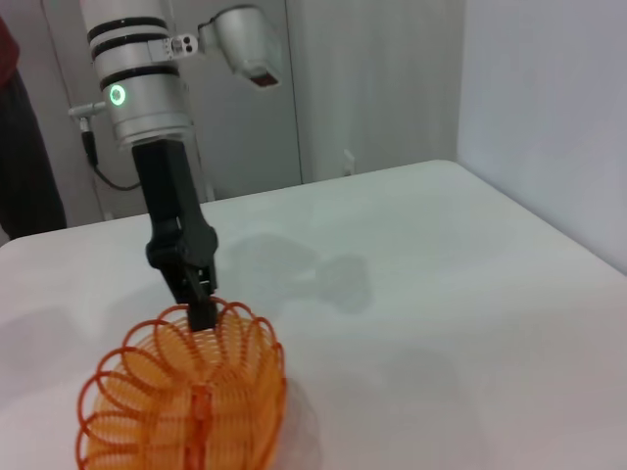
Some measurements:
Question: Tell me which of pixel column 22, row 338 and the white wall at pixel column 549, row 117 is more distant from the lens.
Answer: white wall at pixel column 549, row 117

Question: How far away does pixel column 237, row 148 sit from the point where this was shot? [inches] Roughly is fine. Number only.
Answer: 82

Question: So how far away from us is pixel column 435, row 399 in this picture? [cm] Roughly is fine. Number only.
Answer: 46

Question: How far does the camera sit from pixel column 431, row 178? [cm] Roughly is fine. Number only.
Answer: 82

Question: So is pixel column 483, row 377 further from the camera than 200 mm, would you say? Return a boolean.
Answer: true

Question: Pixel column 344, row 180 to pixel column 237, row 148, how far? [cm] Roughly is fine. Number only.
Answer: 132

